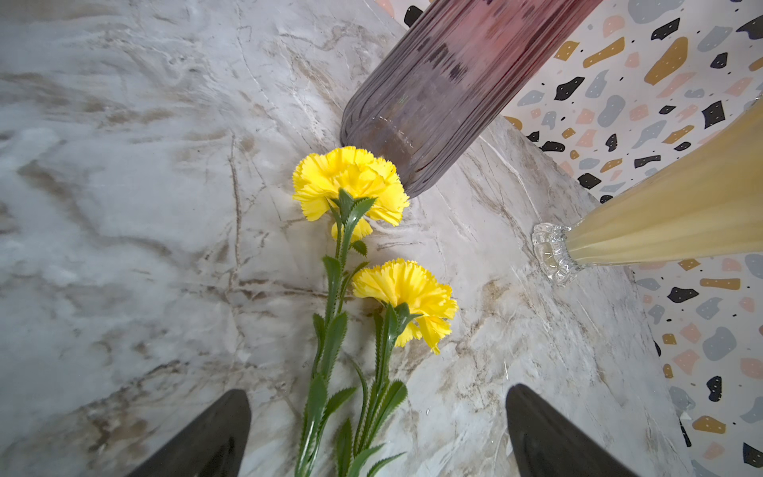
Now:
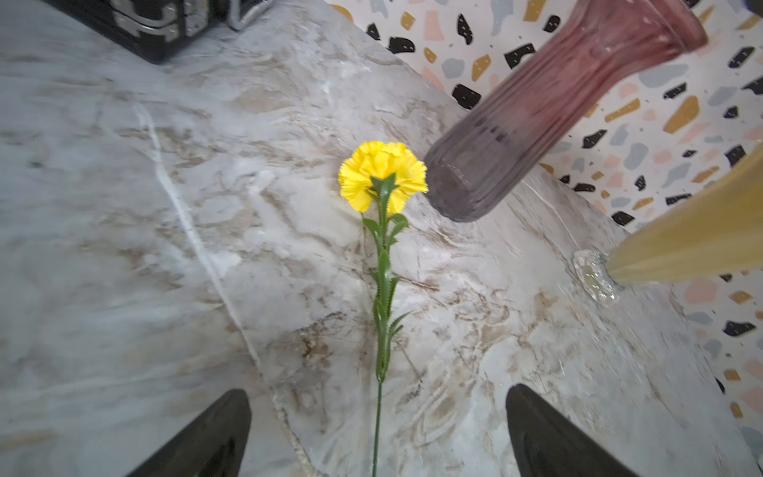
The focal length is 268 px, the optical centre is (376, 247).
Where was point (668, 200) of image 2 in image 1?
[636, 163]
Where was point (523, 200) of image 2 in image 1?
[482, 164]
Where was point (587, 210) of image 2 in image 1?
[554, 173]
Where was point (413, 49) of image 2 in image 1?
out of view
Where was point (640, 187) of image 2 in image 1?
[611, 147]
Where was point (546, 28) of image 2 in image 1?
out of view
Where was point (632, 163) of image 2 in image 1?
[606, 119]
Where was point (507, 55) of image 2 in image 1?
out of view
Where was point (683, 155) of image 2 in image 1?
[660, 111]
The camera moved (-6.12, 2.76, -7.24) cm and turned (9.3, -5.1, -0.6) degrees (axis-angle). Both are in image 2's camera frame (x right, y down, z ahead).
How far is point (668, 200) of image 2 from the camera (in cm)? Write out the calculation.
Same point in image 1: (636, 163)
Lens distortion: small
With the camera's turn undone = (636, 163) rotated by (-9.3, 5.1, 0.6) degrees = (676, 206)
Disparity in x = 676 - 668 = 8 px, too small to triangulate
Depth ~ 60.8 cm
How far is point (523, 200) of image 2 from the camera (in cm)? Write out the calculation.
Same point in image 1: (482, 164)
Lens distortion: small
With the camera's turn undone = (482, 164) rotated by (-9.3, 5.1, 0.6) degrees = (507, 209)
Disparity in x = 507 - 523 = -16 px
Pixels from centre = 507 - 376 = 131 px
Depth = (focal length * move right - pixels from centre * move ahead) / disparity = (268 * (-6.12) - 131 * (-7.24)) / (-16) = (-1640.16 - (-948.44)) / (-16) = -691.72 / (-16) = 43.2 cm
